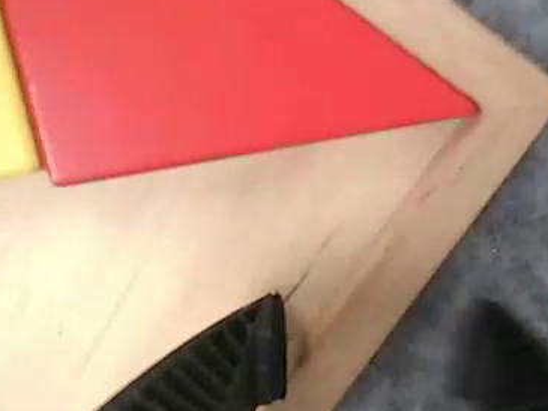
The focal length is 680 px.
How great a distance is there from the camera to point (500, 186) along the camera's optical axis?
117 millimetres

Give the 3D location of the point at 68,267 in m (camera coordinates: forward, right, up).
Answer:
(0.122, -0.035, -0.011)

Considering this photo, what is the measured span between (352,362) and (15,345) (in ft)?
0.195

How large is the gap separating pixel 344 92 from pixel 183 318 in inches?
1.96

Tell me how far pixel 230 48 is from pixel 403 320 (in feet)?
0.186

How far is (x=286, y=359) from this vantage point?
11.8 centimetres

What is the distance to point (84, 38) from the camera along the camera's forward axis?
10.6 centimetres

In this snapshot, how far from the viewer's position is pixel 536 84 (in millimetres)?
104

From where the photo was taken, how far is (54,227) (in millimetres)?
120

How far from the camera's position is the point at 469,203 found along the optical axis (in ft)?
0.358

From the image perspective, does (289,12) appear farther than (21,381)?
No

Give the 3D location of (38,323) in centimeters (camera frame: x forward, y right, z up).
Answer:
(12.4, -4.1, -2.1)

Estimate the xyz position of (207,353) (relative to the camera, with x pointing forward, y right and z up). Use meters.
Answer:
(0.107, -0.010, -0.023)

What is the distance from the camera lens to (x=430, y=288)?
0.121 metres

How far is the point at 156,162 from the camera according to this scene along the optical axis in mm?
110

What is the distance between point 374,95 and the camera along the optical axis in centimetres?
10.6

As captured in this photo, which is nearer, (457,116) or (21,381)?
(457,116)

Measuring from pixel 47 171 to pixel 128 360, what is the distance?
37mm

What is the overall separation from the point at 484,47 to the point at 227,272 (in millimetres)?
58

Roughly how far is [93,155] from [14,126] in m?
0.013

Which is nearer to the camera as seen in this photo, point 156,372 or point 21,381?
point 156,372
